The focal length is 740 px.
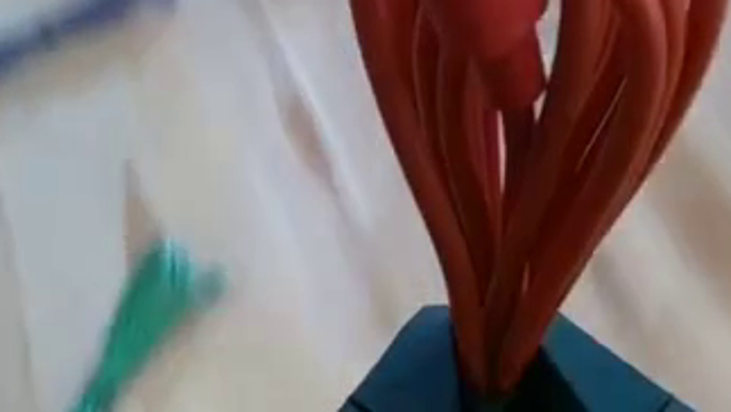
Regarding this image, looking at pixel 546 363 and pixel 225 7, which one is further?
pixel 225 7

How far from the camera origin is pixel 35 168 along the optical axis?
430 mm

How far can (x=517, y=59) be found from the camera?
0.234 feet

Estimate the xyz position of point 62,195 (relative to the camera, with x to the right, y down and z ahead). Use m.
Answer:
(-0.165, -0.006, 0.417)

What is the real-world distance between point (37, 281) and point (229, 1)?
20.1cm

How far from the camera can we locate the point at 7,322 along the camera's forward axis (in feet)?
1.267

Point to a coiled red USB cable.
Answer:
(530, 96)

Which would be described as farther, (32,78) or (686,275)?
(32,78)

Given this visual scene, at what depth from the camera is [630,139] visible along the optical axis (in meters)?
0.074

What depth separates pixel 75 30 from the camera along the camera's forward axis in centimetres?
47.4

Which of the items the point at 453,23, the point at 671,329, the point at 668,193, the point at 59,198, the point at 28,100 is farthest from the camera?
the point at 28,100

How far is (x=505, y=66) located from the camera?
0.235ft

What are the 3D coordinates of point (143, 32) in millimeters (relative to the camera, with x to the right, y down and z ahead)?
(-135, -107, 465)

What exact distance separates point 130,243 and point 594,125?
35.2 cm

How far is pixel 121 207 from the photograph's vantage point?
407 millimetres

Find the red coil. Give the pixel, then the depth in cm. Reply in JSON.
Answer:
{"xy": [485, 345], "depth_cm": 8.7}

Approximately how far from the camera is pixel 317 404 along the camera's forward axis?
33.7cm

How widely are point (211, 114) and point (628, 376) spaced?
37.3cm

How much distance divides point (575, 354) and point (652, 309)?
0.884 feet
